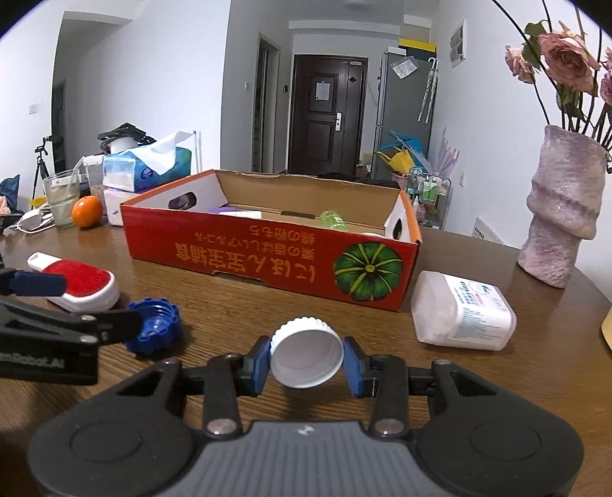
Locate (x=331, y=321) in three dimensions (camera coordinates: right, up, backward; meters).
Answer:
(0.020, -0.038, -0.239)

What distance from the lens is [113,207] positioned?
1.259ft

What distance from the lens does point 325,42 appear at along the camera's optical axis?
3314mm

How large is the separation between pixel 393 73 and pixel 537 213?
267.1cm

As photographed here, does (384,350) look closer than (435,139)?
Yes

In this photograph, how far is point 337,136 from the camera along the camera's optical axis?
4.113m

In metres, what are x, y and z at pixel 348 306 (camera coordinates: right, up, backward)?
(0.037, -0.028, -0.258)

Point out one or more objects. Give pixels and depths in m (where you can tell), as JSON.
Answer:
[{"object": "table", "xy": [499, 379]}, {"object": "red cardboard box", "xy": [267, 256], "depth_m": 0.257}]

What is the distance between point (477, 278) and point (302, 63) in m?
4.704

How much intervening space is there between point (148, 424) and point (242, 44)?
331.0 centimetres

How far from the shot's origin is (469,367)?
0.194 m

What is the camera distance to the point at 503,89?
849mm

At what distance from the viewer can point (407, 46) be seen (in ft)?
6.777

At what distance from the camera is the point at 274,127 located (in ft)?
11.713

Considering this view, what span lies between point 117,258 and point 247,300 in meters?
0.204

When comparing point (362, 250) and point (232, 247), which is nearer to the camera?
point (362, 250)

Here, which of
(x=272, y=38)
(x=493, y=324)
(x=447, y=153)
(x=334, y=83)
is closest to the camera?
(x=493, y=324)

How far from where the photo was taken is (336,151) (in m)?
4.234
